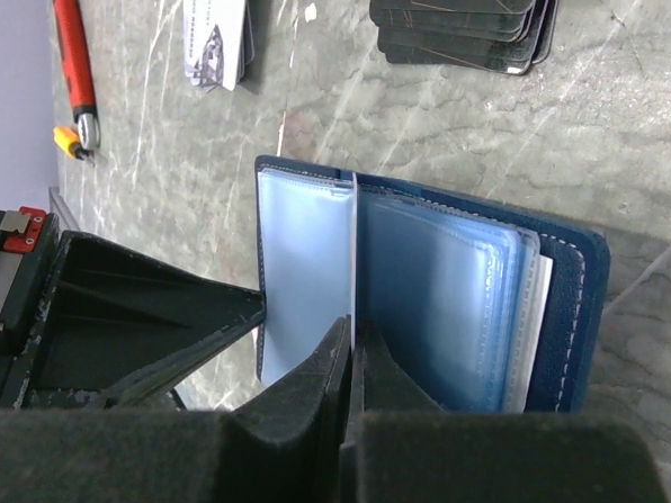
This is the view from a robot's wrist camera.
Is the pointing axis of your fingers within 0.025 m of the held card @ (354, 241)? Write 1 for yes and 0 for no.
1
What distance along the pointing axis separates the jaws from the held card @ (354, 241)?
2.3 cm
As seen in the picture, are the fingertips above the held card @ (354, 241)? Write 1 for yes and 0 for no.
0
